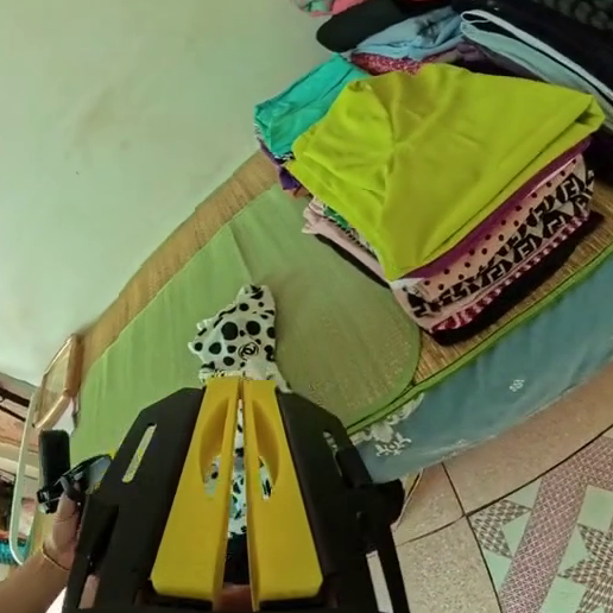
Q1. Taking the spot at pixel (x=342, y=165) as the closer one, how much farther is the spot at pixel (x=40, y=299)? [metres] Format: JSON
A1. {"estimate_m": 0.687}

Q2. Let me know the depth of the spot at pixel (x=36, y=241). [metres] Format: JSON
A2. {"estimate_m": 1.005}

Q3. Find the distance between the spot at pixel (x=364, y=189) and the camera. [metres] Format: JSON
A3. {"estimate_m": 0.433}

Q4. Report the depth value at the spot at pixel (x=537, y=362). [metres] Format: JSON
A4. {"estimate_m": 0.391}

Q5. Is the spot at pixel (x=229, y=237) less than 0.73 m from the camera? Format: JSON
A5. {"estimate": false}

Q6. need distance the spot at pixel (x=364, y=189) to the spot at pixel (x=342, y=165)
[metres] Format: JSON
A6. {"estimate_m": 0.060}

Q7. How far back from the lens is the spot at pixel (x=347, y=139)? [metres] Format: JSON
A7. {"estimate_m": 0.484}

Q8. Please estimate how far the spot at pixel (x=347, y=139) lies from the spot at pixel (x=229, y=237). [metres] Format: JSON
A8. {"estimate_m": 0.532}

